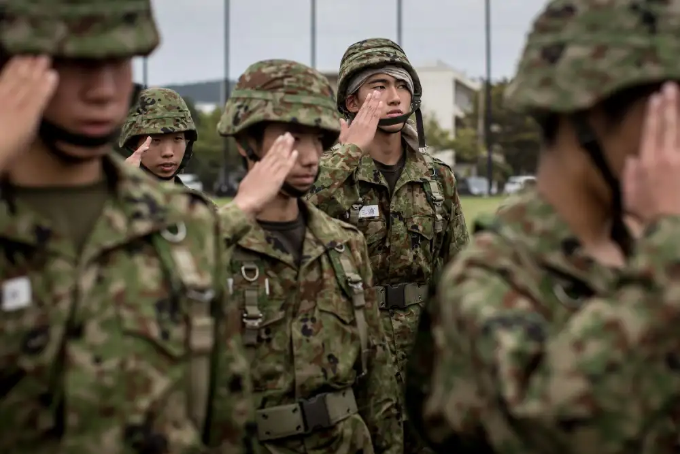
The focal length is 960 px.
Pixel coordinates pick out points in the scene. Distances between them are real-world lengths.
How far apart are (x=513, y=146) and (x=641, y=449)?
55.9 m

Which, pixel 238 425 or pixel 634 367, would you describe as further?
pixel 238 425

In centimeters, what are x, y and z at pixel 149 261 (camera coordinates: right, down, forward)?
(-52, 9, 264)

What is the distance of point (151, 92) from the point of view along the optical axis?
23.5 ft

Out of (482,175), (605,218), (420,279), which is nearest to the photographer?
(605,218)

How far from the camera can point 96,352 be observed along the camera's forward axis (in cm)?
253

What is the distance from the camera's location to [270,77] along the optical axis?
14.0 feet

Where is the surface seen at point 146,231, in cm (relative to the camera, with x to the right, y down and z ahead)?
(-52, 1, 261)

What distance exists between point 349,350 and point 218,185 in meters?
39.2

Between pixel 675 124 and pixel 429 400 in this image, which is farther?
pixel 429 400

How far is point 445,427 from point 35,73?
1457mm

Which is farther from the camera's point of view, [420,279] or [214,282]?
[420,279]

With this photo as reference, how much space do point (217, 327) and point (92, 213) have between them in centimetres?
48

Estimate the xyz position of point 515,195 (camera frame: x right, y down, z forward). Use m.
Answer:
(0.51, -0.09, 2.80)

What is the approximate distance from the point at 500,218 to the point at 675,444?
0.73 metres

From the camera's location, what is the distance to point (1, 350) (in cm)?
245

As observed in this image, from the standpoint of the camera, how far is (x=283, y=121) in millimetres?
4156

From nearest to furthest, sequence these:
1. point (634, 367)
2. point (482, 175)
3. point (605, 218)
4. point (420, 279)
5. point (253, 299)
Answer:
point (634, 367) → point (605, 218) → point (253, 299) → point (420, 279) → point (482, 175)

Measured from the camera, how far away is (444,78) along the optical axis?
77125 millimetres

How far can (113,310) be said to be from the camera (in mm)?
2553

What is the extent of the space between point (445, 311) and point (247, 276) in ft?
5.55

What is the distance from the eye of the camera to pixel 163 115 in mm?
6840

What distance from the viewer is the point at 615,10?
246 cm
